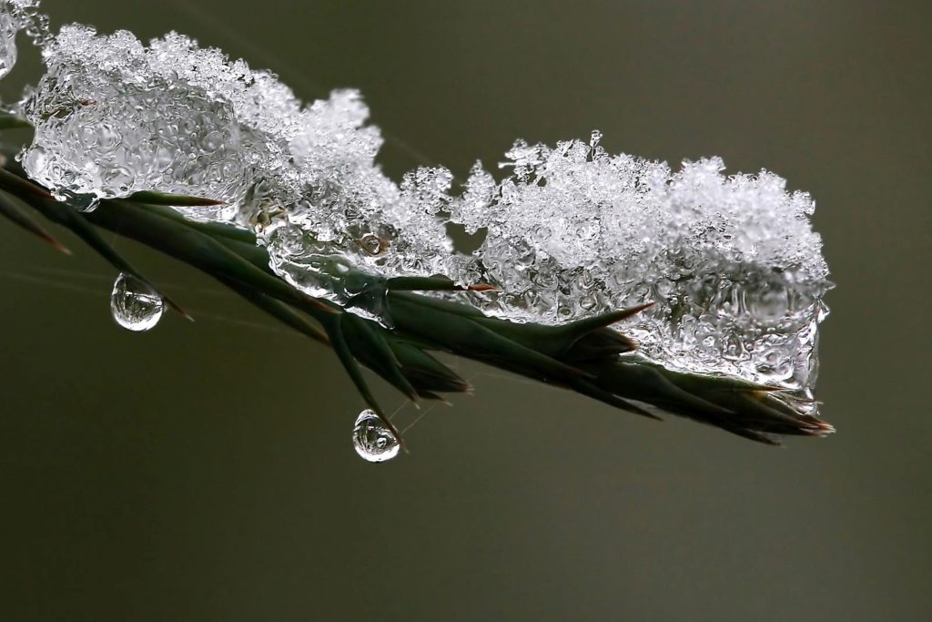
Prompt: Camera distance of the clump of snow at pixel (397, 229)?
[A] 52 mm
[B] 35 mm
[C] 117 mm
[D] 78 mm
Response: A

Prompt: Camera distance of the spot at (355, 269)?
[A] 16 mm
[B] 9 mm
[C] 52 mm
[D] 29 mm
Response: C

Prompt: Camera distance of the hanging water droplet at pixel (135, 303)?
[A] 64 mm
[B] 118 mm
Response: A

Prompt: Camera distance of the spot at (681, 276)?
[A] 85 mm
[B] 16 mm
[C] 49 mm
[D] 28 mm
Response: C

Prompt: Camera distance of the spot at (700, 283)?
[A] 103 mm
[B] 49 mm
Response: B

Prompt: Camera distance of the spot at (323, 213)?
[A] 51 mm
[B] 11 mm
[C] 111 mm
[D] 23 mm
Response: A

